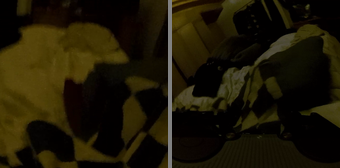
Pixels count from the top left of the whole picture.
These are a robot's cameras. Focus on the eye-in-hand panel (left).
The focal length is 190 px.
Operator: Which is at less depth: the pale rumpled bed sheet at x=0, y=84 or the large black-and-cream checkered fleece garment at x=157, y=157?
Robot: The large black-and-cream checkered fleece garment
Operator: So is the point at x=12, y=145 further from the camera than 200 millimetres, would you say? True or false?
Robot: True
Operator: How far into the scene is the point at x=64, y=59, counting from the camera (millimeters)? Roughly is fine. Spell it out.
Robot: Seven hundred twenty-two millimetres
